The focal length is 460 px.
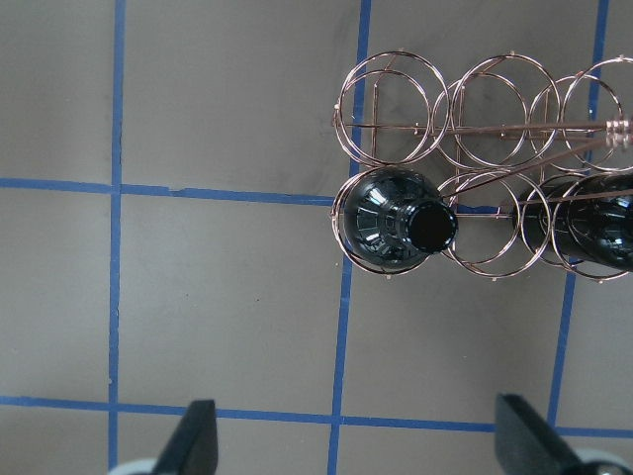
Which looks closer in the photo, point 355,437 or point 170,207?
point 170,207

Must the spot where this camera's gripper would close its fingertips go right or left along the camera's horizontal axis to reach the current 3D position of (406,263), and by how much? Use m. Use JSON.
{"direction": "right", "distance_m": 0.052}

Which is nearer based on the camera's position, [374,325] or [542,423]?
[542,423]

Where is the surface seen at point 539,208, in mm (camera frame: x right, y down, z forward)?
(194, -23, 407)

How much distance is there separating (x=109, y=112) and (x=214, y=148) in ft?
0.37

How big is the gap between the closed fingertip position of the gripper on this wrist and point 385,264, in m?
0.18

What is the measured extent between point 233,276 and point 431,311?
0.21m

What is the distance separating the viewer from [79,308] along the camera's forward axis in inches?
19.28

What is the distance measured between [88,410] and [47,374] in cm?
5.9

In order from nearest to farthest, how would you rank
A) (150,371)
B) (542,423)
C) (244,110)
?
(542,423) → (244,110) → (150,371)

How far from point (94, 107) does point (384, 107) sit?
295mm

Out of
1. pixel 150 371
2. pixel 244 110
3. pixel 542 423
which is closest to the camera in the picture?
pixel 542 423

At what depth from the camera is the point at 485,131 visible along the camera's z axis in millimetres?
464

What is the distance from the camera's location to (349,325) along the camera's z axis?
494mm

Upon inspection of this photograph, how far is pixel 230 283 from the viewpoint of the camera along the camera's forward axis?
1.600 ft

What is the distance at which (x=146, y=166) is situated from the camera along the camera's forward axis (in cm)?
47.2

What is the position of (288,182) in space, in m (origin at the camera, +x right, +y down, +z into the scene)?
(-0.035, -0.054, 0.475)

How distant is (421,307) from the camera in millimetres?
492

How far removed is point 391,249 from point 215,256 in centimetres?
23.5

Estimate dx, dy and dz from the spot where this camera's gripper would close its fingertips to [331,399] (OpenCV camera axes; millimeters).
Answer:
(0, 122, 345)

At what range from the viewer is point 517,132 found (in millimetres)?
467

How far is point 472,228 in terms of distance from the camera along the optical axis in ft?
1.58

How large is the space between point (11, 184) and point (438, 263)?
45.5 centimetres

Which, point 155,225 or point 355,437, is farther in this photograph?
point 355,437

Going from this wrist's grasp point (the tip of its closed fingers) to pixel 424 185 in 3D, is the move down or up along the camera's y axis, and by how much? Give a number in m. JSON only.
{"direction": "up", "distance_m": 0.094}

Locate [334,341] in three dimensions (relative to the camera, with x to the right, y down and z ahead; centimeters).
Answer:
(1.4, 11.6, 49.6)

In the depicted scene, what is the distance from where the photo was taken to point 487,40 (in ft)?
1.50
